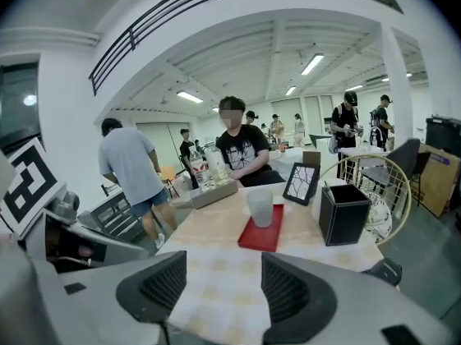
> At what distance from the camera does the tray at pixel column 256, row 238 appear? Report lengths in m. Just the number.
0.321
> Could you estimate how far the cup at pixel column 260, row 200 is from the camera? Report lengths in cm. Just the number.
34.7
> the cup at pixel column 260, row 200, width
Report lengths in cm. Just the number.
6.5
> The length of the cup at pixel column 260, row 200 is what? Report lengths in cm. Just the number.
11.3
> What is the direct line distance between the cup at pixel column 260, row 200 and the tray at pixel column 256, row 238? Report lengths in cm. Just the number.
10.9
